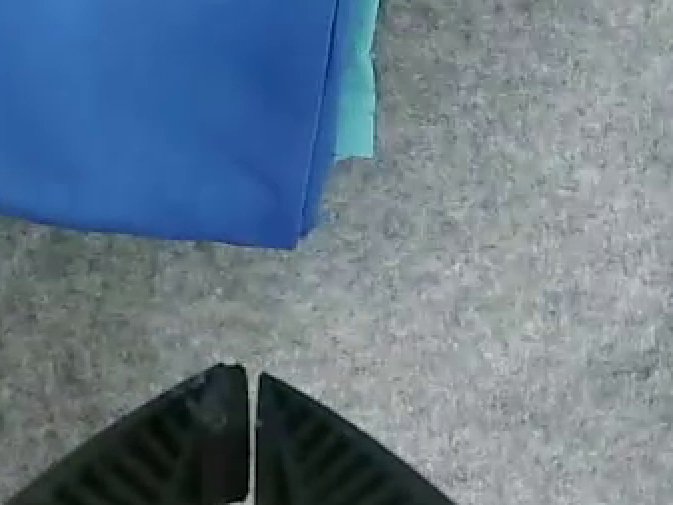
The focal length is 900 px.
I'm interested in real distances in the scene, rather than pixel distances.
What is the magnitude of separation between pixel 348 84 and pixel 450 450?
0.120 meters

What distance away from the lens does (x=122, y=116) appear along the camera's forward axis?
19.2cm

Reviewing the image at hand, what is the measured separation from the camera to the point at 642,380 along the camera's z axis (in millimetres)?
291

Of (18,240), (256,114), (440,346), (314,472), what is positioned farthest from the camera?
(440,346)

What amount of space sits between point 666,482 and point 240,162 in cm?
19.5

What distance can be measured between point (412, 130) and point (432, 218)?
0.027 metres

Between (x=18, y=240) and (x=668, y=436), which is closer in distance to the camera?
(x=18, y=240)

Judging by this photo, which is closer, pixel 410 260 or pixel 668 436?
pixel 410 260

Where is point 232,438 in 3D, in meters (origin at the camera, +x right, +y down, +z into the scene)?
(-0.014, 0.025, 0.121)

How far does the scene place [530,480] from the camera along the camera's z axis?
293 mm

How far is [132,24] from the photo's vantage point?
186 mm

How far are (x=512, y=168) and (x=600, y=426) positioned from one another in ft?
0.299

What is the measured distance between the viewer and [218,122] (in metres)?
0.189

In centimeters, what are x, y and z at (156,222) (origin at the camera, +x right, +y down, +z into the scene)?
(-4.0, -0.7, 19.9)

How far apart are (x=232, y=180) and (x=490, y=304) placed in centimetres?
11.2

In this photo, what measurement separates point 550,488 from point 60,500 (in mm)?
225

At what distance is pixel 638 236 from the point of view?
0.915 feet

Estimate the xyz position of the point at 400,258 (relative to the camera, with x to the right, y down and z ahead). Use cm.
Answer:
(1.9, 0.2, 26.7)

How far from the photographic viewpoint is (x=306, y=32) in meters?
0.181

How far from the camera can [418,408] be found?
28.0 cm

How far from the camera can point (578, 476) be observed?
296 millimetres

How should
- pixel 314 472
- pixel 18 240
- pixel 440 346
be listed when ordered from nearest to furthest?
1. pixel 314 472
2. pixel 18 240
3. pixel 440 346

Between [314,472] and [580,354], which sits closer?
[314,472]
